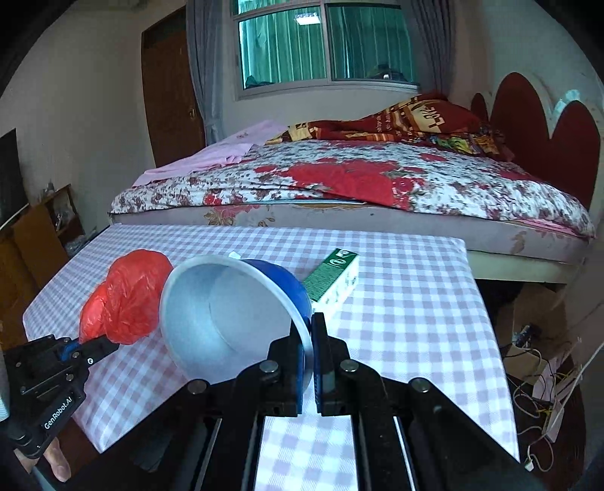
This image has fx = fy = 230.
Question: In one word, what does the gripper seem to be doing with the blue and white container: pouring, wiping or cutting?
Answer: Pouring

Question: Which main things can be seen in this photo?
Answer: A table with a checkered cloth, a red plastic bag, a blue and white container, a green and white box, a bed, a window with curtains, a door and black grippers.

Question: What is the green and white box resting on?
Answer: The checkered tablecloth

Question: Pick the farther one: the tilted blue cup at (234, 314) or the tabletop at (415, 302).
Answer: the tabletop

